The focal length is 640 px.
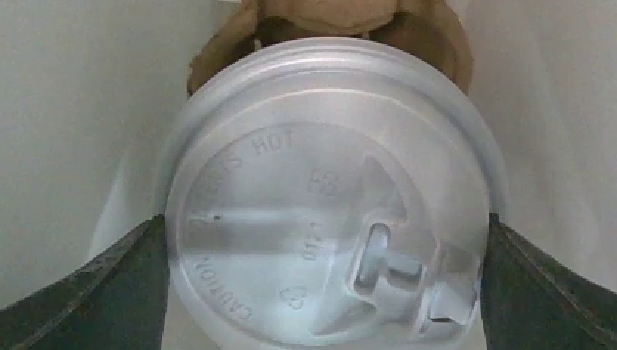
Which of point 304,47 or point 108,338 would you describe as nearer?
point 108,338

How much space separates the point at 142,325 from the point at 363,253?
5.1cm

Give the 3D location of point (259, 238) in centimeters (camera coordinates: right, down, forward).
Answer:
(-1.1, 1.4, 14.6)

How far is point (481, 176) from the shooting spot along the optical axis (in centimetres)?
13.8

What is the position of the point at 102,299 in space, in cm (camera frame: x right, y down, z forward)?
(-3.2, 1.9, 10.1)

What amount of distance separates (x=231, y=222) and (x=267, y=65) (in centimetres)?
3.6

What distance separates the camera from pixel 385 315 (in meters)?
0.150

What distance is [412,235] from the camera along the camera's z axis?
0.467ft

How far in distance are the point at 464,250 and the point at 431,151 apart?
0.082ft

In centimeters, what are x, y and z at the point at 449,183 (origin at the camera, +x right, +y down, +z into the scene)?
(3.1, 0.2, 13.7)

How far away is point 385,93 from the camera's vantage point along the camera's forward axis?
13.2cm

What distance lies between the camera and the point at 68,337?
0.088 metres

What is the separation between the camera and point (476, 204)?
0.138m

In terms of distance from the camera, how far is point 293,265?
148 mm

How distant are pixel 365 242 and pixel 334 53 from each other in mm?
43

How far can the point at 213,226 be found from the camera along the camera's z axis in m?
0.146

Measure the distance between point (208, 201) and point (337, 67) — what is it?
0.041 m

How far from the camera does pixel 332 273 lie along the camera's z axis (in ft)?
0.488
